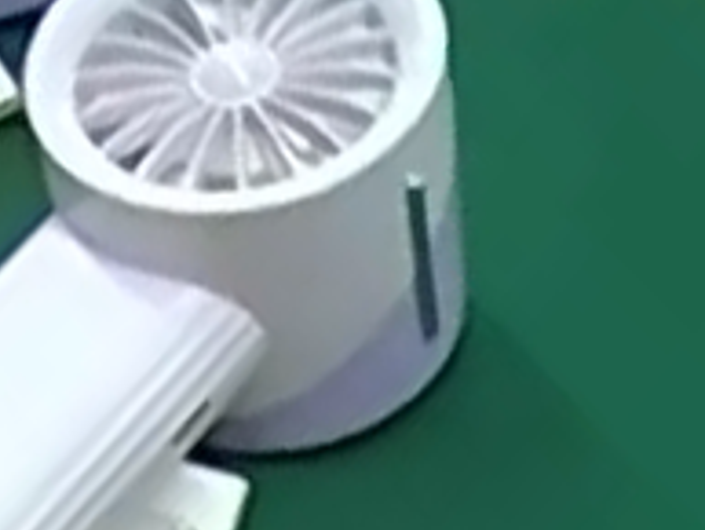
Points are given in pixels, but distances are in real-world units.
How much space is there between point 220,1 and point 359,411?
6.8 cm

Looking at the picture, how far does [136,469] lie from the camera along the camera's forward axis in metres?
0.35

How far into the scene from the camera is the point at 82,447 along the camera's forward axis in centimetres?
33.7

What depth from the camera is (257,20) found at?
371mm

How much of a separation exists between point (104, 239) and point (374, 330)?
0.05 metres

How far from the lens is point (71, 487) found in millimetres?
337

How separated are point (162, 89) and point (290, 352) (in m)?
0.04

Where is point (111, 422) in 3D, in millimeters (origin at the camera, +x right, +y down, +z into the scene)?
(-34, 22, 340)

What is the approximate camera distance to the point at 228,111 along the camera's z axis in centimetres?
35.8

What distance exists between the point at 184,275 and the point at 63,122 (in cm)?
3.0

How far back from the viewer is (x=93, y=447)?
1.110 ft

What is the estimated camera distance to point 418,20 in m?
0.36

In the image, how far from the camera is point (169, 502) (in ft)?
1.18

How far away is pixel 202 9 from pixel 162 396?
0.215 feet

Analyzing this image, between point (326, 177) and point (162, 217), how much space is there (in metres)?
0.03

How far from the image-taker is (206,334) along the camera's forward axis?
34.9 centimetres

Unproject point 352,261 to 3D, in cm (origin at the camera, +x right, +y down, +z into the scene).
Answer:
(0.0, -0.1, 35.9)

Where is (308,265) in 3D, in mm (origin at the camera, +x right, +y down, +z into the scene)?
(-7, 0, 356)
